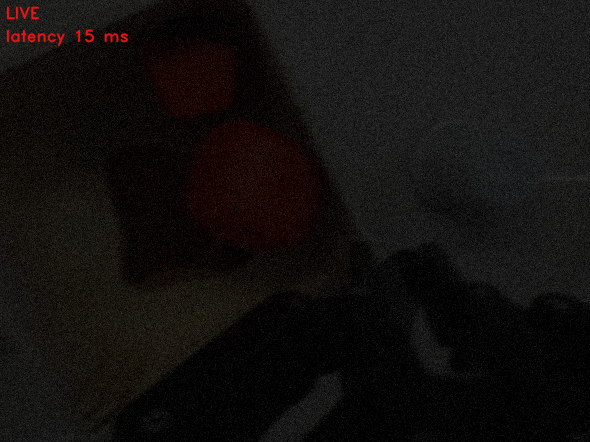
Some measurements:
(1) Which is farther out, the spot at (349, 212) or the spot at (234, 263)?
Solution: The spot at (234, 263)
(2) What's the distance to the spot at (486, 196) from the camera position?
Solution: 20.1 centimeters
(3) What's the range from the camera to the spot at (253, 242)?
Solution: 17.2 centimeters
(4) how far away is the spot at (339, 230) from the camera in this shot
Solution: 19.5 centimeters
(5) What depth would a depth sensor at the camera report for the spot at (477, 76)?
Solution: 24.4 centimeters
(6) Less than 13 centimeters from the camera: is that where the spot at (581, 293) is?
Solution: No
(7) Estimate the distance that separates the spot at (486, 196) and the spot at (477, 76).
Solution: 8.2 centimeters
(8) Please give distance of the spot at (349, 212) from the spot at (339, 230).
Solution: 2.0 centimeters
